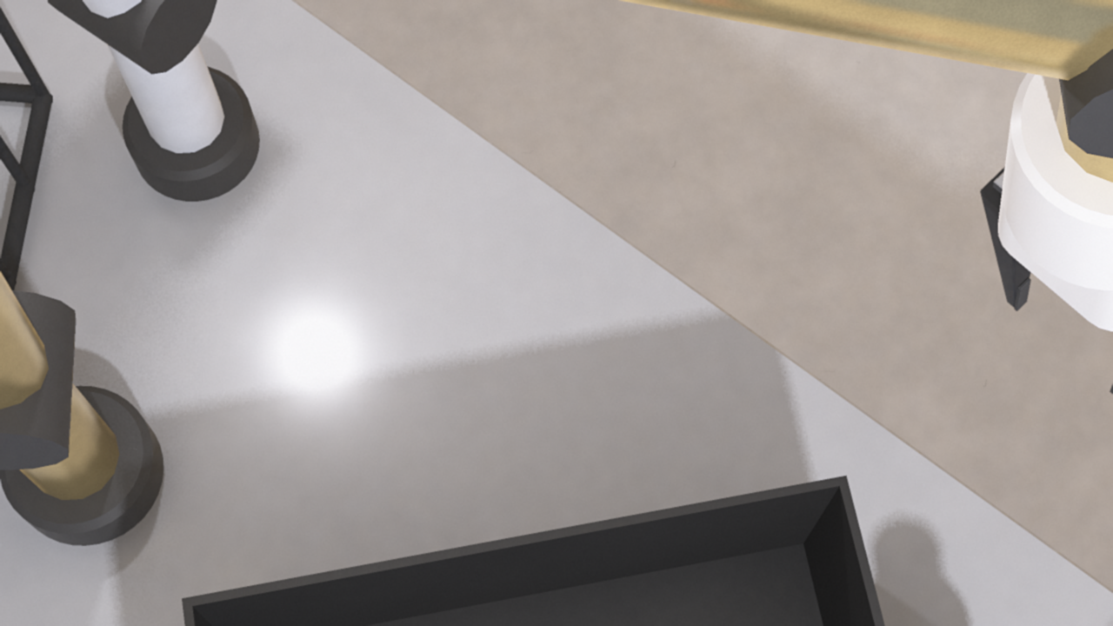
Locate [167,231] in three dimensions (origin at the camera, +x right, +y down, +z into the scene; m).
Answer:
(-0.213, -0.044, 0.952)

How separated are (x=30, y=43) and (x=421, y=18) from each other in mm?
783

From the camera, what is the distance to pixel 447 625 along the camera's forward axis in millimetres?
876

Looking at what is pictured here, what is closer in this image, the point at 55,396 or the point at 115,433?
the point at 55,396

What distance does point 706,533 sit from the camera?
82.3cm

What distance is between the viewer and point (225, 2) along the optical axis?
3.287 feet

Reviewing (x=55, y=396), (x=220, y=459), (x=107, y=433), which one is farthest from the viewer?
(x=220, y=459)

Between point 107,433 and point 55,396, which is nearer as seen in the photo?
point 55,396

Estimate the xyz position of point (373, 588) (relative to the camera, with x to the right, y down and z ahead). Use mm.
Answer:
(-84, 126, 797)

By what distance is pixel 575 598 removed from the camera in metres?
0.881

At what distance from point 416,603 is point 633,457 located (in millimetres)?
141

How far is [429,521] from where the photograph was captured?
2.944 ft

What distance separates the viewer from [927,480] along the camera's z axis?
0.907 meters

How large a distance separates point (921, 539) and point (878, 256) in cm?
79.1

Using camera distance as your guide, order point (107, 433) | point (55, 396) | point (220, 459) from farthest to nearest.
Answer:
point (220, 459)
point (107, 433)
point (55, 396)

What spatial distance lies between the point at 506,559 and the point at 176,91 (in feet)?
0.947

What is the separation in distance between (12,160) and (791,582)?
0.463m

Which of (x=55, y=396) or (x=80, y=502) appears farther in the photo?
(x=80, y=502)

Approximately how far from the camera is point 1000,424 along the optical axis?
5.254 ft

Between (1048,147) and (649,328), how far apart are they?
39.4cm

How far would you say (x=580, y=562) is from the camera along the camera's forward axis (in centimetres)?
83.0

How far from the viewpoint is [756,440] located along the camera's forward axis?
0.913 meters

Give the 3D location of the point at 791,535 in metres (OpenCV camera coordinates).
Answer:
(0.117, 0.110, 0.865)
